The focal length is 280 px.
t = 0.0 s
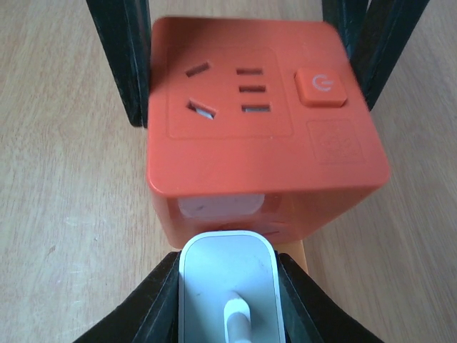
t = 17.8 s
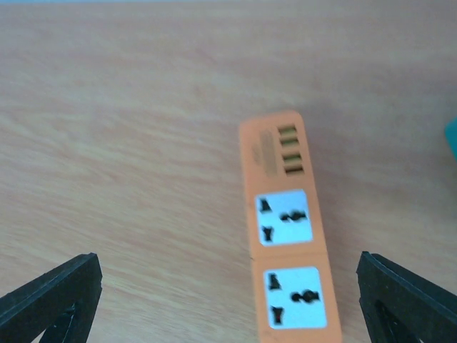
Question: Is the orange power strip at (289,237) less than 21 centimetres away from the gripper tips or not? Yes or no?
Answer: yes

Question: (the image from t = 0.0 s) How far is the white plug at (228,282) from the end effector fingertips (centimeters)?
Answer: I'd put it at 2.0 centimetres.

